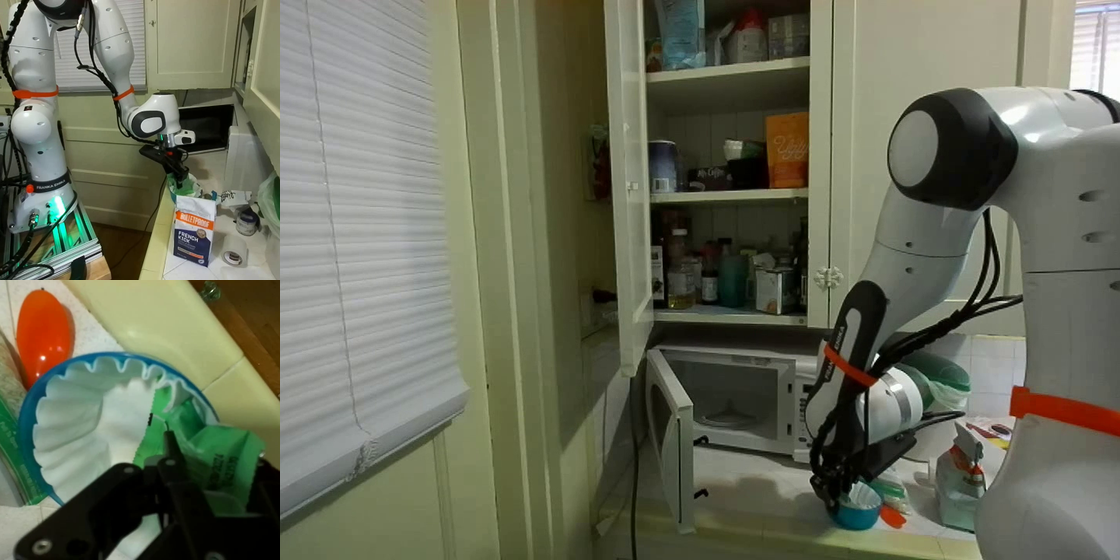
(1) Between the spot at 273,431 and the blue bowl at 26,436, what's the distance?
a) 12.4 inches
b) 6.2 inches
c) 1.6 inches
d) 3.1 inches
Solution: b) 6.2 inches
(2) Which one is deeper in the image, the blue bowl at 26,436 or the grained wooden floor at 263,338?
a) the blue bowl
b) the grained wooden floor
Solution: b) the grained wooden floor
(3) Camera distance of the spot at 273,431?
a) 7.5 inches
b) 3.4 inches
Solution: a) 7.5 inches
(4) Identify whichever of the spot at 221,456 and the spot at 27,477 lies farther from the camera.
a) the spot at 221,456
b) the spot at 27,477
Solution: b) the spot at 27,477
